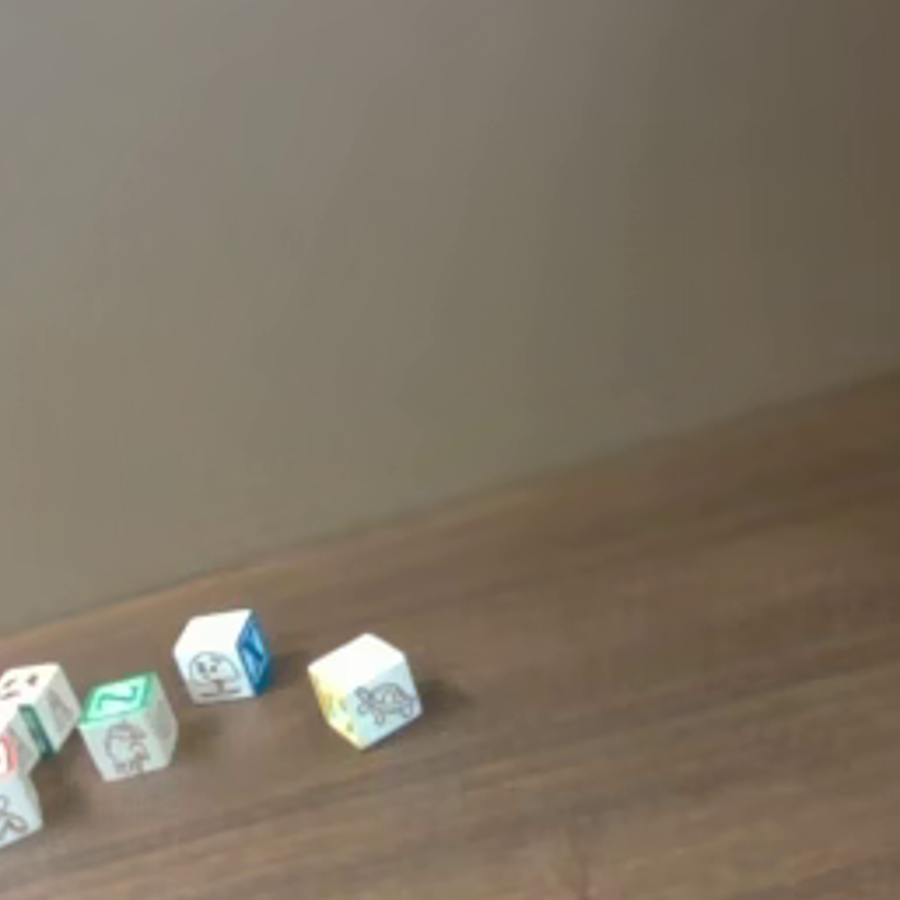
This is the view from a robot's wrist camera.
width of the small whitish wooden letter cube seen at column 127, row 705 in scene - 4 cm.
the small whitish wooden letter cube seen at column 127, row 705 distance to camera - 48 cm.
